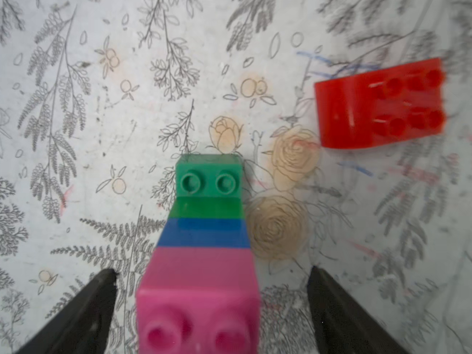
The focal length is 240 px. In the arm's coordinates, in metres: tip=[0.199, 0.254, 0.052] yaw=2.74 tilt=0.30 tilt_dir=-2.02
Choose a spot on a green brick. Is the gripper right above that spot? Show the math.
Green brick: at (209, 182)
Spot straight below the gripper: (212, 224)
Offset right in the image ~ -0.002 m
Offset up in the image ~ 0.031 m
Image right, in the arm's axes = (cos(yaw), sin(yaw)) = (cos(2.74), sin(2.74)) = (-0.920, 0.391)
Image up, in the arm's axes = (-sin(yaw), cos(yaw)) = (-0.391, -0.920)
Move = offset right * image right + offset up * image up = -0.002 * (-0.920, 0.391) + 0.031 * (-0.391, -0.920) = (-0.010, -0.029) m
Goal = tip + move = (0.199, 0.254) + (-0.010, -0.029) = (0.189, 0.225) m
Distance to move = sqrt((-0.010)**2 + (-0.029)**2) = 0.031 m
Lined up (within 0.02 m)? 0.031 >= 0.02, so no
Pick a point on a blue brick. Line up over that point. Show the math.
Blue brick: at (207, 233)
Spot straight below the gripper: (212, 224)
Offset right in the image ~ -0.002 m
Offset up in the image ~ 0.023 m (measured in the arm's xy plane; from this camera angle, the point appears below the landing spot)
Image right, in the arm's axes = (cos(yaw), sin(yaw)) = (cos(2.74), sin(2.74)) = (-0.920, 0.391)
Image up, in the arm's axes = (-sin(yaw), cos(yaw)) = (-0.391, -0.920)
Move = offset right * image right + offset up * image up = -0.002 * (-0.920, 0.391) + 0.023 * (-0.391, -0.920) = (-0.007, -0.022) m
Goal = tip + move = (0.199, 0.254) + (-0.007, -0.022) = (0.192, 0.232) m
Distance to move = sqrt((-0.007)**2 + (-0.022)**2) = 0.023 m
Lined up before the move (within 0.02 m)? 0.023 >= 0.02, so no
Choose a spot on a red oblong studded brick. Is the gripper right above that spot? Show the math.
Red oblong studded brick: at (380, 104)
Spot straight below the gripper: (212, 224)
Offset right in the image ~ 0.073 m
Offset up in the image ~ 0.065 m
Image right, in the arm's axes = (cos(yaw), sin(yaw)) = (cos(2.74), sin(2.74)) = (-0.920, 0.391)
Image up, in the arm's axes = (-sin(yaw), cos(yaw)) = (-0.391, -0.920)
Move = offset right * image right + offset up * image up = 0.073 * (-0.920, 0.391) + 0.065 * (-0.391, -0.920) = (-0.093, -0.031) m
Goal = tip + move = (0.199, 0.254) + (-0.093, -0.031) = (0.106, 0.223) m
Distance to move = sqrt((-0.093)**2 + (-0.031)**2) = 0.098 m
Lined up (within 0.02 m)? 0.098 >= 0.02, so no
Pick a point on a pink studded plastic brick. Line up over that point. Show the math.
Pink studded plastic brick: at (198, 283)
Spot straight below the gripper: (212, 224)
Offset right in the image ~ -0.005 m
Offset up in the image ~ 0.022 m (measured in the arm's xy plane; from this camera angle, the point appears below the landing spot)
Image right, in the arm's axes = (cos(yaw), sin(yaw)) = (cos(2.74), sin(2.74)) = (-0.920, 0.391)
Image up, in the arm's axes = (-sin(yaw), cos(yaw)) = (-0.391, -0.920)
Move = offset right * image right + offset up * image up = -0.005 * (-0.920, 0.391) + 0.022 * (-0.391, -0.920) = (-0.004, -0.022) m
Goal = tip + move = (0.199, 0.254) + (-0.004, -0.022) = (0.195, 0.232) m
Distance to move = sqrt((-0.004)**2 + (-0.022)**2) = 0.022 m
Lined up before the move (within 0.02 m)? 0.022 >= 0.02, so no
